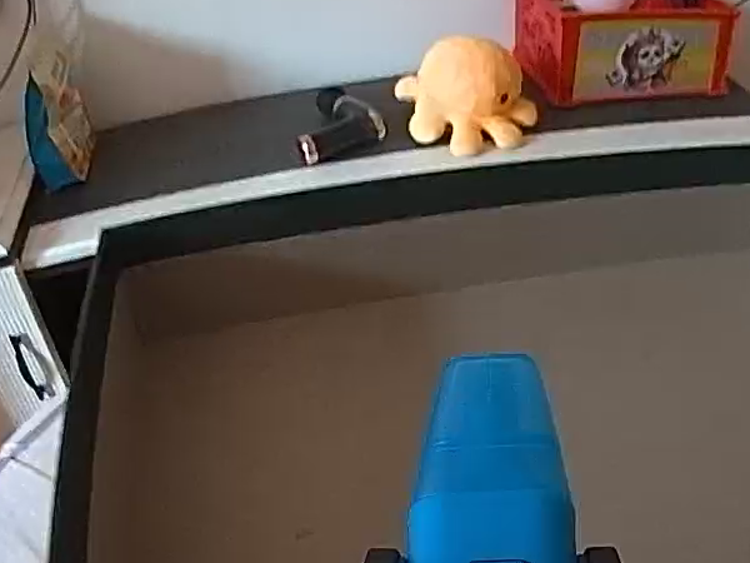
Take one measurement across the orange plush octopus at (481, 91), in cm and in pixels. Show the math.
Real size ≈ 18.2 cm
Endpoints: (405, 121), (524, 75)
Size in the image = √((524 − 405)² + (121 − 75)²) = 128 px
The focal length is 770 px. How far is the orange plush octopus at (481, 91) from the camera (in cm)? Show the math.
Distance = focal length × real size / size in the image = 770 × 18.2 / 128 = 109.5 cm
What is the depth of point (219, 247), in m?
0.27
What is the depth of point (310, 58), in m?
1.19
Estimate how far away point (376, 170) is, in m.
0.99
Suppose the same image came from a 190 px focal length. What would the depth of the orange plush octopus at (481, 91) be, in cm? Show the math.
Distance = focal length × real size / size in the image = 190 × 18.2 / 128 = 27.0 cm
